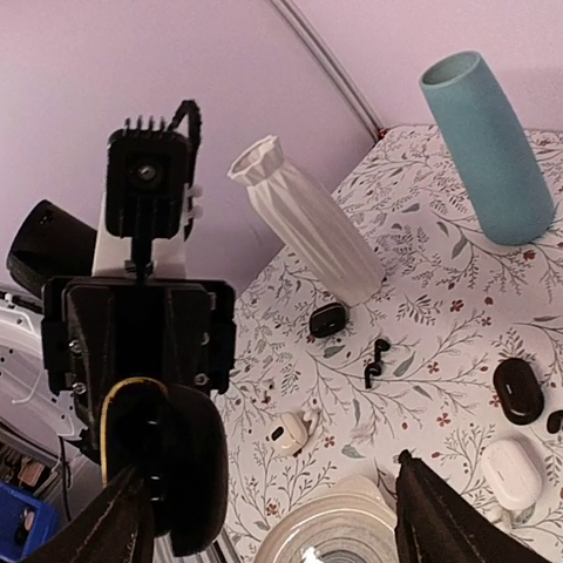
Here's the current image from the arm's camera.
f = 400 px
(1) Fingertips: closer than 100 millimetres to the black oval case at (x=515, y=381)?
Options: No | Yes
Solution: No
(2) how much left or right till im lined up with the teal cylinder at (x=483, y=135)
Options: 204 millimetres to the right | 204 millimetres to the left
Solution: 204 millimetres to the right
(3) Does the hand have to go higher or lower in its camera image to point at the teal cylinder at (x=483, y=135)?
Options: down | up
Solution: up
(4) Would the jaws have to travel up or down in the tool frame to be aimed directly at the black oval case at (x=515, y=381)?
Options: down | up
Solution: down
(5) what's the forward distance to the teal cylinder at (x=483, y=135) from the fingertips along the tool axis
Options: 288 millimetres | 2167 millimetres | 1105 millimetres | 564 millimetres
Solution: 288 millimetres
